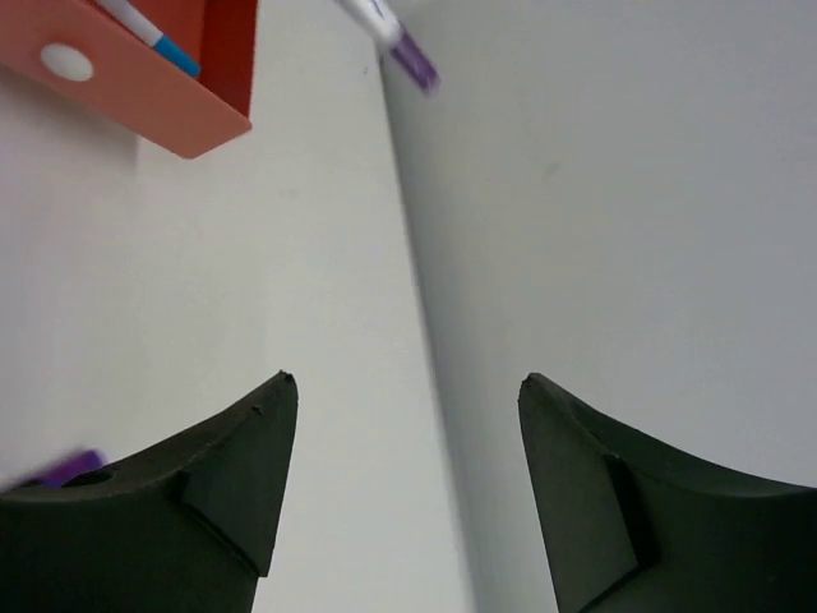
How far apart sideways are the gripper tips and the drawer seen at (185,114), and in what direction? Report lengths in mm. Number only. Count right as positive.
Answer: -132
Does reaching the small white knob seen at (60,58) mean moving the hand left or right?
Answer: left
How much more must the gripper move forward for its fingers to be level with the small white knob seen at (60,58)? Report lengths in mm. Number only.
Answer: 177
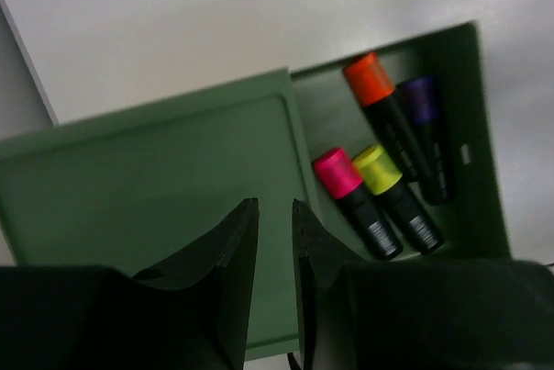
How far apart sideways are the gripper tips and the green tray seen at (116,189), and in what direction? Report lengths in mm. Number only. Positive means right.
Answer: -99
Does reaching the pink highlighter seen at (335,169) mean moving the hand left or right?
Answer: right
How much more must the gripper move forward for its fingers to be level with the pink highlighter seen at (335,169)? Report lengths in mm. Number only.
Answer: 91
